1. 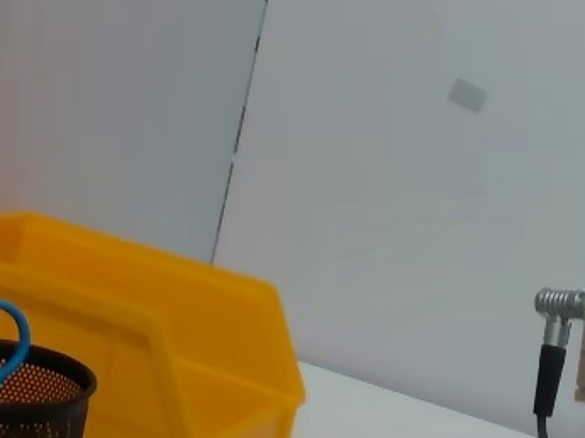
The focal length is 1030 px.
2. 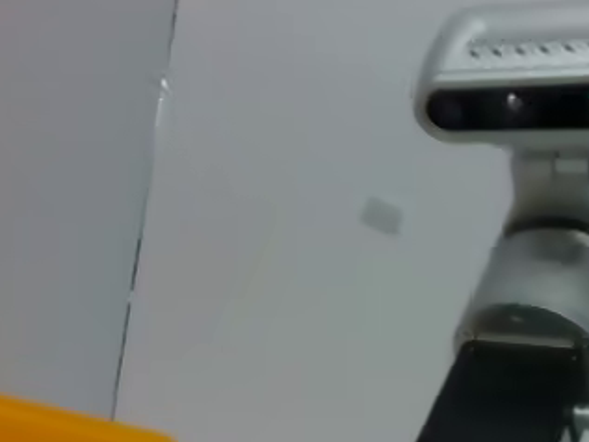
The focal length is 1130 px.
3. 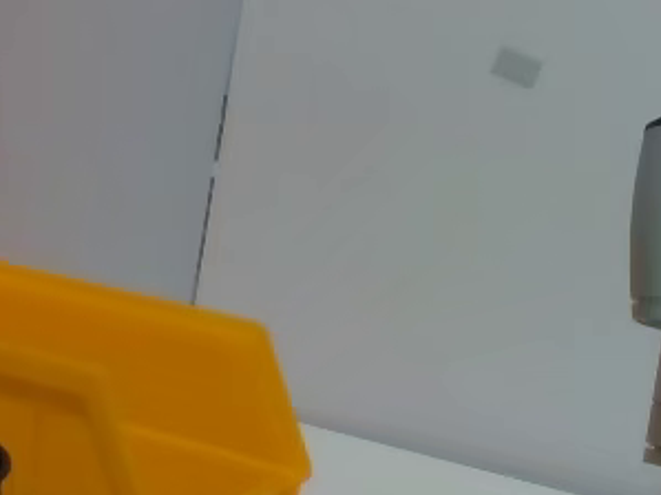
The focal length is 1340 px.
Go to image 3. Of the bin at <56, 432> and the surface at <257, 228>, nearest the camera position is the bin at <56, 432>.
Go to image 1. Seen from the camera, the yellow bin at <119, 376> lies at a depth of 497 millimetres.
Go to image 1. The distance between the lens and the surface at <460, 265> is 875 millimetres.
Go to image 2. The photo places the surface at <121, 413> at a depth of 928 millimetres.
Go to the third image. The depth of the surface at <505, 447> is 877 millimetres.
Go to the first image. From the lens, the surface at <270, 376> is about 607 millimetres away.
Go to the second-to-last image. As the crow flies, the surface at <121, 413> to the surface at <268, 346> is 140 millimetres.
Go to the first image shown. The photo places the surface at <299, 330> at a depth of 928 millimetres.
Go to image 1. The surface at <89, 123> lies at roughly 724 millimetres from the camera.
